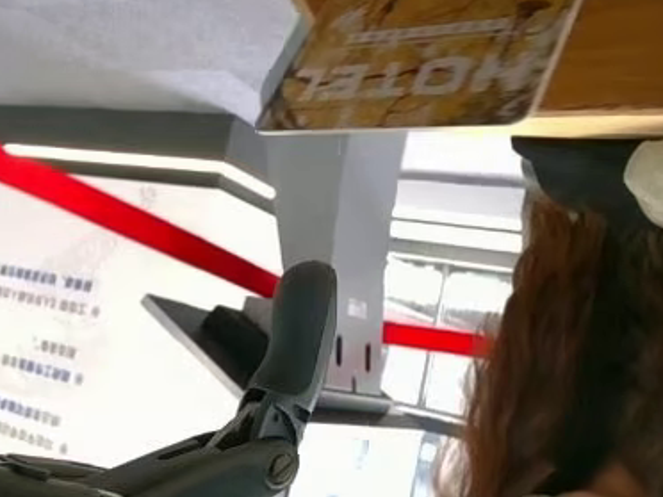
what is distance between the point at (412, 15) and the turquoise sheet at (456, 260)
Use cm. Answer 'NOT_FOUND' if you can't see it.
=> NOT_FOUND
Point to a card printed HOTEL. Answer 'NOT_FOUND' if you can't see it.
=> (428, 40)
